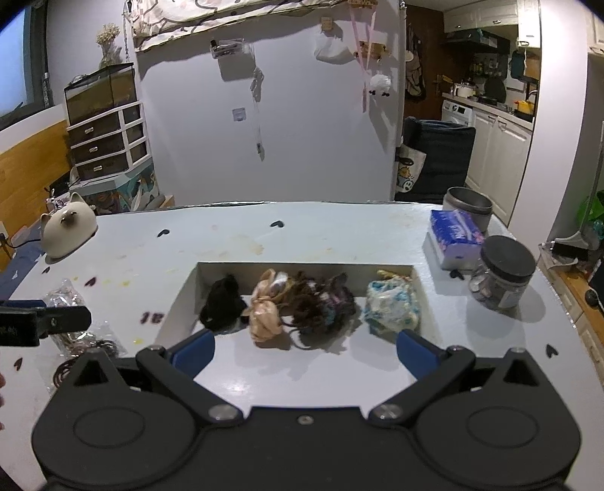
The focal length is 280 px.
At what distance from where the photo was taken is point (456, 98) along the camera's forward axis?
2174 mm

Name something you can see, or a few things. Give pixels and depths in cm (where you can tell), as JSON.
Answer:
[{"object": "black-lidded jar", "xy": [502, 272], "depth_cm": 32.2}, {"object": "metal tin", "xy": [468, 204]}, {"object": "cream cat-shaped pot", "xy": [68, 229], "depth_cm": 49.7}, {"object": "shallow white box", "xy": [189, 291], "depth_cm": 36.7}, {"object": "tissue pack", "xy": [457, 230], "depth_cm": 42.3}]

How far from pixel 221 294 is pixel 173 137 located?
1100mm

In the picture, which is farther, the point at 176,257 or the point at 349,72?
the point at 349,72

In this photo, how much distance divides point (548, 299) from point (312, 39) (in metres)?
1.118

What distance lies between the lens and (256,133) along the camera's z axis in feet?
3.603

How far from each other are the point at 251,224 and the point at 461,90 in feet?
9.113

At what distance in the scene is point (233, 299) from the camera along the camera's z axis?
354mm

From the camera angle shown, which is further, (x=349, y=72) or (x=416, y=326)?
(x=349, y=72)

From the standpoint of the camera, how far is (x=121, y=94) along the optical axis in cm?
82.4

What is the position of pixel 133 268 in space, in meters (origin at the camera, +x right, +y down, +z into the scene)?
(-0.339, 0.013, 0.468)

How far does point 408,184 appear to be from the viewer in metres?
1.254

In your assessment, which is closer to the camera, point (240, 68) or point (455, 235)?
point (455, 235)

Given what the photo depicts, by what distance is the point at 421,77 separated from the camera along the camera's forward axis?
8.053ft

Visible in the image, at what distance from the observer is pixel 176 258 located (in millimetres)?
489

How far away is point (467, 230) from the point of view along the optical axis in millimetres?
418

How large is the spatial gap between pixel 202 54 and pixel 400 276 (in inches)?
45.23

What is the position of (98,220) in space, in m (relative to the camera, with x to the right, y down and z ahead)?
(-0.611, -0.122, 0.644)
